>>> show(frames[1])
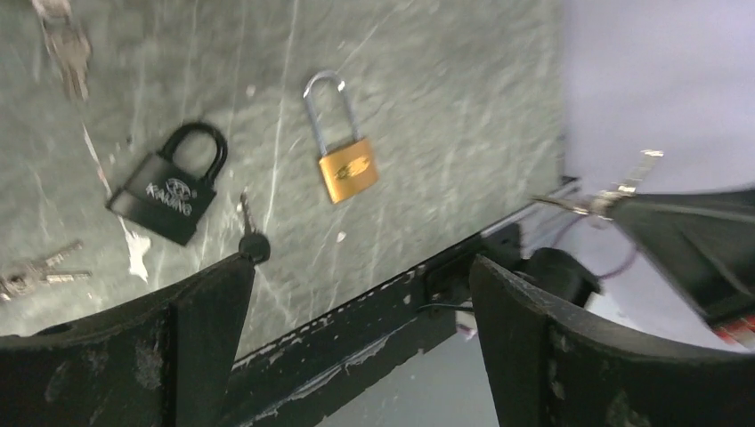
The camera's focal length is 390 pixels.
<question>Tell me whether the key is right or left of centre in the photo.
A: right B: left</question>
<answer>B</answer>
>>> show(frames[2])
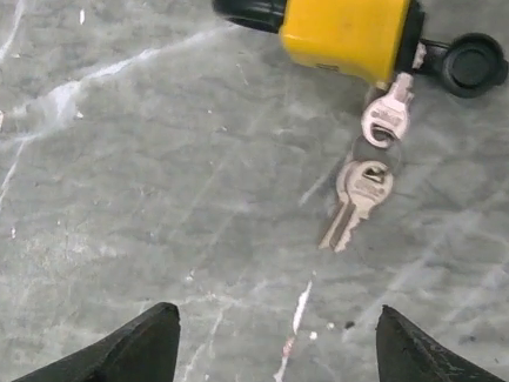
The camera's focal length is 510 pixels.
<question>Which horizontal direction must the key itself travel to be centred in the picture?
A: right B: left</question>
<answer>B</answer>
